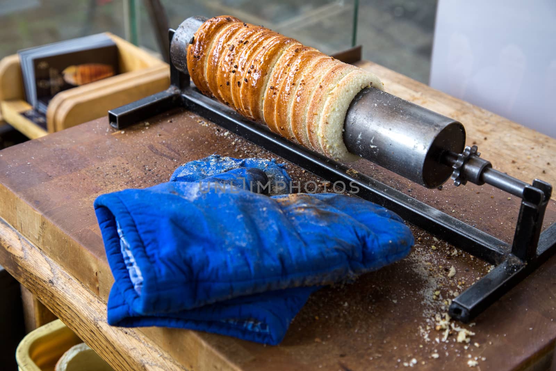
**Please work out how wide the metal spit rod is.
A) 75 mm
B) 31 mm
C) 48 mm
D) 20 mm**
A

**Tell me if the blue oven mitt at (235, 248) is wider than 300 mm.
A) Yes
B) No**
B

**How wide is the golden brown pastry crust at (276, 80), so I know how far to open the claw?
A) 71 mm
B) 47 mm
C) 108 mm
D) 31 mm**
C

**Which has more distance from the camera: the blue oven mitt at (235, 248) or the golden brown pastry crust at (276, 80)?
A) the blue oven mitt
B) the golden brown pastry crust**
B

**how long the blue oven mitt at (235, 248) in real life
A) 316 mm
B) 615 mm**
A

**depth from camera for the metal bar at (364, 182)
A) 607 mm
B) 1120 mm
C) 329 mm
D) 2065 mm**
B

